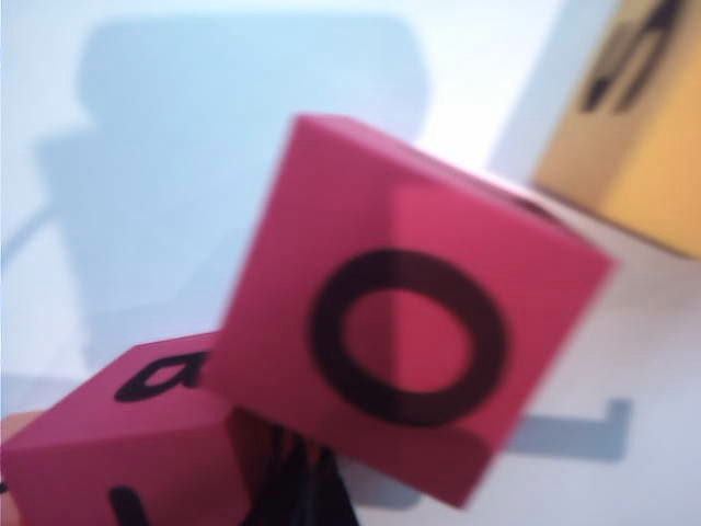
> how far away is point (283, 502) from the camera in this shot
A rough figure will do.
Close to 8 centimetres.
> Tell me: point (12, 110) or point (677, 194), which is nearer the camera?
Point (677, 194) is closer to the camera.
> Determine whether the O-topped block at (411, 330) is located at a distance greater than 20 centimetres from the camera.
No
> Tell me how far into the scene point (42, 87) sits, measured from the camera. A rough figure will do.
Maybe 13 centimetres.
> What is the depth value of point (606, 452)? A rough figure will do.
I'd estimate 13 centimetres.
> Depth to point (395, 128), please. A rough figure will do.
Its depth is about 12 centimetres.
